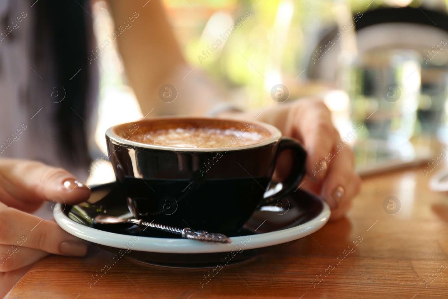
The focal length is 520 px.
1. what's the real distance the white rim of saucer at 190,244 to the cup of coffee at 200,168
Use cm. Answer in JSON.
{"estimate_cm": 4.9}
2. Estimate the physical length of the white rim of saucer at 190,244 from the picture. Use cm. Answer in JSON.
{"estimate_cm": 14.2}
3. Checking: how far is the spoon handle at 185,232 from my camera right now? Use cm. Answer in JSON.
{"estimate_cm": 29.2}
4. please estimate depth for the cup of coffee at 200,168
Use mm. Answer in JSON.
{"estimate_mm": 308}
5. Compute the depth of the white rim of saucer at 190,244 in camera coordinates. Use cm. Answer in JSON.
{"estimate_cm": 28.0}
